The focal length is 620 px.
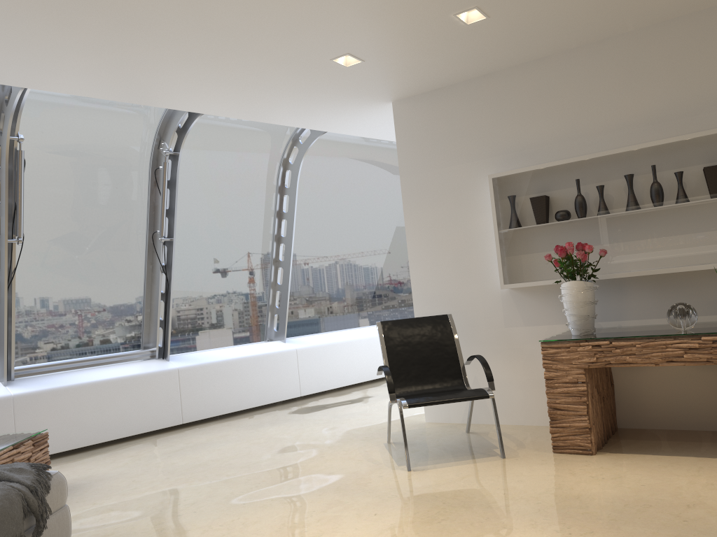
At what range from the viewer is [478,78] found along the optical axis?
5186 millimetres

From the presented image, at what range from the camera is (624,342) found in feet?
12.7

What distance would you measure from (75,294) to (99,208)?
873 millimetres

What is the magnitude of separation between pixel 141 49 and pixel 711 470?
4.27 meters

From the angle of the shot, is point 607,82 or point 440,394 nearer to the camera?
point 440,394

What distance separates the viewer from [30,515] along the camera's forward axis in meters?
2.83

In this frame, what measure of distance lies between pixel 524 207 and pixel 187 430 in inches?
156

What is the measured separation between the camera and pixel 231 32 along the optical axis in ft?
12.8

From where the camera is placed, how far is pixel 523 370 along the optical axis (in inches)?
198

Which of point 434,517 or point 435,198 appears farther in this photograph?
point 435,198

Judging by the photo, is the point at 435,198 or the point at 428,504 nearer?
the point at 428,504

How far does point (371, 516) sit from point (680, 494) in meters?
1.58

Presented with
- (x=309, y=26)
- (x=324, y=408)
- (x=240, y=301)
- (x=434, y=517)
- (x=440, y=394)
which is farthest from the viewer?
(x=240, y=301)

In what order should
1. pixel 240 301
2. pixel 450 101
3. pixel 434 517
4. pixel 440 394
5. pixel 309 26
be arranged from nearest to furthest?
pixel 434 517 → pixel 309 26 → pixel 440 394 → pixel 450 101 → pixel 240 301

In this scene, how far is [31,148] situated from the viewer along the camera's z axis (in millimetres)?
5561

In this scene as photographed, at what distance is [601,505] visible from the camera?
3.11m

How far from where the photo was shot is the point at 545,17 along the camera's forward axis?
4146 mm

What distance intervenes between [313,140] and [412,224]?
2.08 metres

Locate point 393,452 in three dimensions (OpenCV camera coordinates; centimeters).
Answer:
(26, 136, 459)

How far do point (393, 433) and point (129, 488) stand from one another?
208cm

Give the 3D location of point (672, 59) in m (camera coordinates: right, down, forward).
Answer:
(2.22, -1.48, 4.39)

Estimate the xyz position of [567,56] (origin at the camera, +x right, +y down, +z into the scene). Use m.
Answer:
(1.61, -1.63, 4.79)

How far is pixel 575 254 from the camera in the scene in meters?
4.19
